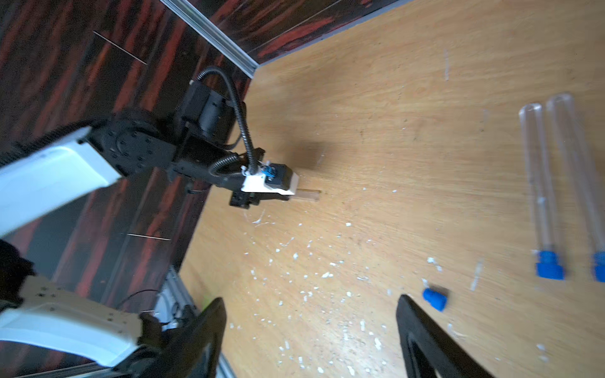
**To drag the test tube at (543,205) toward the middle of the image, which side of it do you hold, left or right?**
left

**To reach the test tube from the image centre, should the gripper move towards or away from the image's left edge?**
away from

